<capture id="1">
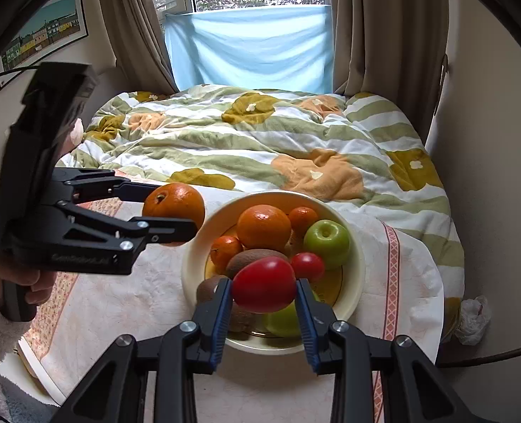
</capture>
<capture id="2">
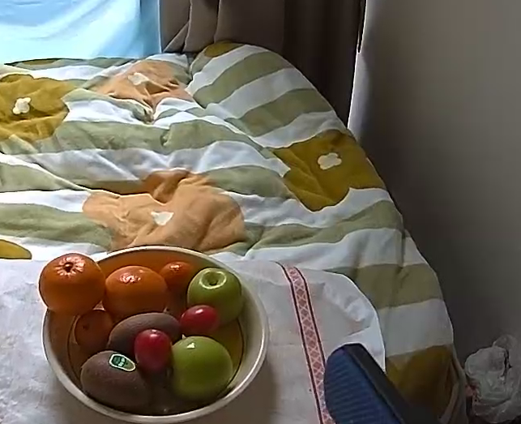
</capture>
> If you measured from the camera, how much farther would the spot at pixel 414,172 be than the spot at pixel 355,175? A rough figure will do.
Behind the spot at pixel 355,175, at a greater camera distance, sits the spot at pixel 414,172, by 28 centimeters.
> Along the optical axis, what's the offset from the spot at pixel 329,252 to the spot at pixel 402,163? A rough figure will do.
The distance from the camera to the spot at pixel 402,163 minus the distance to the spot at pixel 329,252 comes out to 50 centimeters.
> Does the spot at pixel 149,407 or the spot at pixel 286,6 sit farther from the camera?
When the spot at pixel 149,407 and the spot at pixel 286,6 are compared by camera distance, the farther is the spot at pixel 286,6.
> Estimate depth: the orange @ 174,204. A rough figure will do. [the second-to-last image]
The range from the camera to the orange @ 174,204 is 16 centimeters.
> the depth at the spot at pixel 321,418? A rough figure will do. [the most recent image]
The depth at the spot at pixel 321,418 is 41 centimeters.
